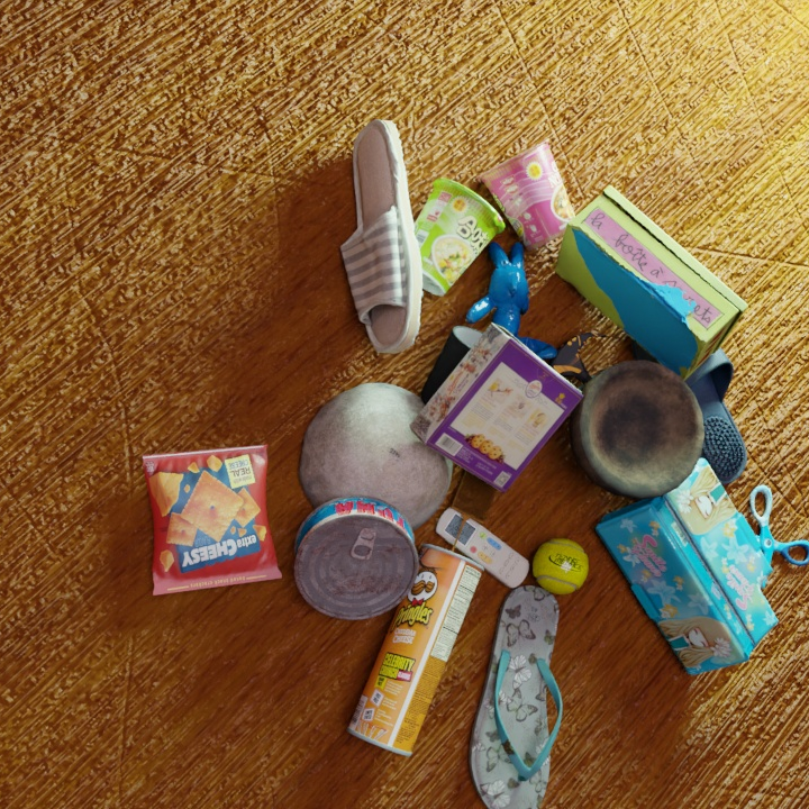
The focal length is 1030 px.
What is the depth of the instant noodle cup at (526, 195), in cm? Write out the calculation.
Edge pixels: (512, 157), (553, 240)
True span: about 11.2 cm
Span in pixels = sqrt((553 - 512)^2 + (240 - 157)^2) = 93 px
Distance from the camera = focal length * true span / span in pixels = 1030 * 11.2 / 93 = 124.0 cm
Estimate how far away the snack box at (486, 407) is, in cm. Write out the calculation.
Edge pixels: (538, 355), (453, 461)
True span: about 14.9 cm
Span in pixels = sqrt((538 - 453)^2 + (461 - 355)^2) = 136 px
Distance from the camera = focal length * true span / span in pixels = 1030 * 14.9 / 136 = 112.8 cm
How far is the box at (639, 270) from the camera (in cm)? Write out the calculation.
Edge pixels: (573, 218), (719, 347)
True span: about 23.3 cm
Span in pixels = sqrt((719 - 573)^2 + (347 - 218)^2) = 195 px
Distance from the camera = focal length * true span / span in pixels = 1030 * 23.3 / 195 = 123.1 cm
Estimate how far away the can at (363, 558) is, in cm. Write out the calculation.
Edge pixels: (294, 558), (418, 558)
True span: about 13.3 cm
Span in pixels = 418 - 294 = 124 px
Distance from the camera = focal length * true span / span in pixels = 1030 * 13.3 / 124 = 110.5 cm
